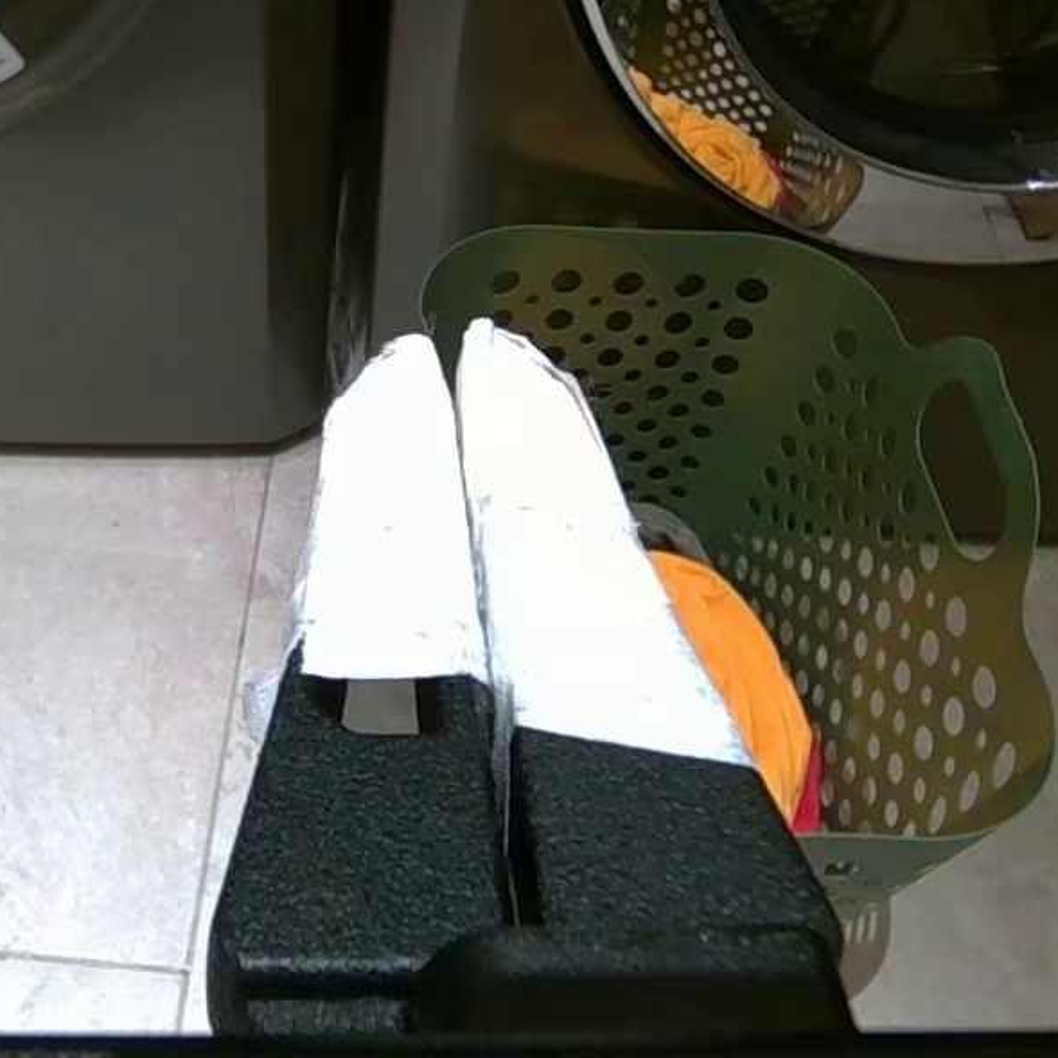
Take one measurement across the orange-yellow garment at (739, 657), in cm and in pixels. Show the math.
Real span ≈ 14.9 cm
Endpoints: (688, 559), (804, 780)
Span in pixels = √((804 − 688)² + (780 − 559)²) = 250 px
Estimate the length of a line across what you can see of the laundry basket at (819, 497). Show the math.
Real span ≈ 37.6 cm
Endpoints: (628, 230), (1033, 796)
Span in pixels = √((1033 − 628)² + (796 − 230)²) = 696 px
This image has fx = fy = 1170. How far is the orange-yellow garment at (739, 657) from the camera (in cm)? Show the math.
Distance from the camera = focal length × real span ÷ span in pixels = 1170 × 14.9 ÷ 250 = 69.7 cm
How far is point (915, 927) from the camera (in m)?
0.74
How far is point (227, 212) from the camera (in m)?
0.79
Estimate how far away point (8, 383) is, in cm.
89.9
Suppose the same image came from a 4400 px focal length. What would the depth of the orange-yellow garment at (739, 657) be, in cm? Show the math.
Distance from the camera = focal length × real span ÷ span in pixels = 4400 × 14.9 ÷ 250 = 262.2 cm
